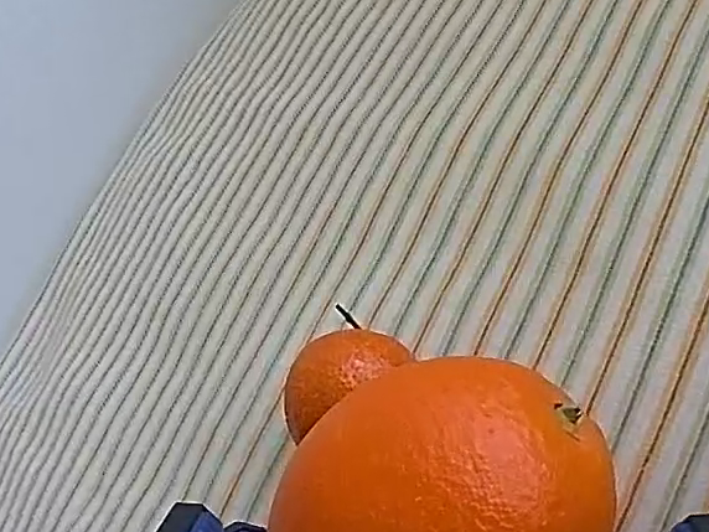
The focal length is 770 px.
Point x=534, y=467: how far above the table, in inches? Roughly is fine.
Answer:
around 2 in
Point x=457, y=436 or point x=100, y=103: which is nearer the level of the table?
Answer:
point x=100, y=103
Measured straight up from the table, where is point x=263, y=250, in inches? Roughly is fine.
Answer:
around 0 in
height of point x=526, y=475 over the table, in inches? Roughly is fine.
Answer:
around 2 in
